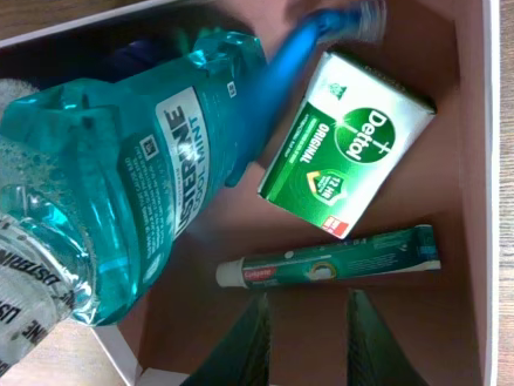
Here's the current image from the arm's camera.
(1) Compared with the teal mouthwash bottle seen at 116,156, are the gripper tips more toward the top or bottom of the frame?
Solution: bottom
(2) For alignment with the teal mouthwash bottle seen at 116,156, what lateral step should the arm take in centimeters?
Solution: left 5
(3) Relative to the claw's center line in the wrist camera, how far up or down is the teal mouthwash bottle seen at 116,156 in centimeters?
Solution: up 3
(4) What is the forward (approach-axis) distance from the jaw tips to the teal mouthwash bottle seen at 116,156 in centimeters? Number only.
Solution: 2
